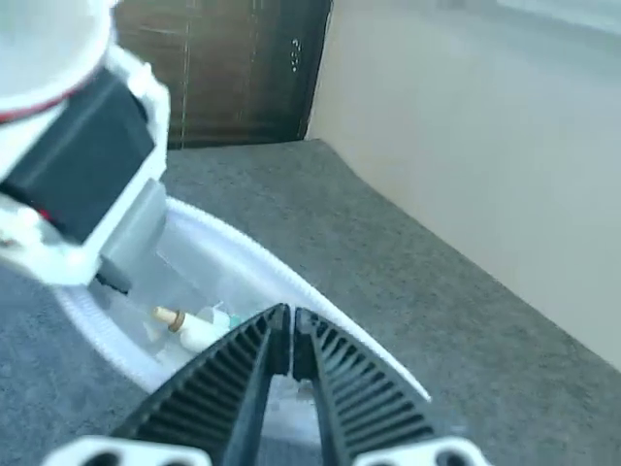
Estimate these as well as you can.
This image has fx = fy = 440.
Camera-to-pixel (566, 214) range?
a: 69.0 centimeters b: 114.5 centimeters c: 189.8 centimeters d: 41.6 centimeters
Answer: d
Please estimate how far pixel (202, 368) lies from pixel (9, 410).
a: 51.4 centimeters b: 15.4 centimeters c: 23.0 centimeters d: 34.4 centimeters
Answer: c
Estimate the distance between the camera and pixel (234, 129).
a: 94.1 centimeters b: 46.9 centimeters c: 33.1 centimeters d: 66.4 centimeters
Answer: d
Depth to pixel (9, 410), please.
a: 25.0 centimeters b: 49.9 centimeters
Answer: a
pixel (202, 368) vs pixel (545, 315), which is further away
a: pixel (202, 368) b: pixel (545, 315)
Answer: b
How far does the camera sit from pixel (196, 140)?
a: 64.1 centimeters b: 42.6 centimeters
Answer: a
Tell me the distance from the viewpoint to pixel (173, 17).
a: 188.7 centimeters b: 53.9 centimeters c: 100.9 centimeters
Answer: b
